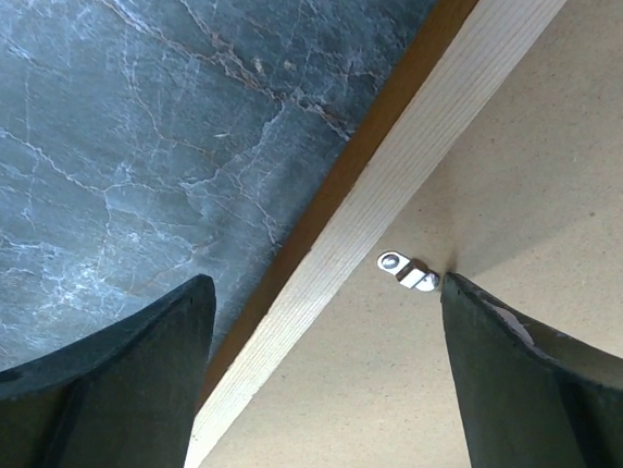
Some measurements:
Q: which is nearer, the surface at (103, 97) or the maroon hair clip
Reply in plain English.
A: I don't see a maroon hair clip.
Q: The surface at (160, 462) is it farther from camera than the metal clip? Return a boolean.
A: False
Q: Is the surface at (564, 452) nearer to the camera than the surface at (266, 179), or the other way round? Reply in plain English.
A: The surface at (564, 452), it seems.
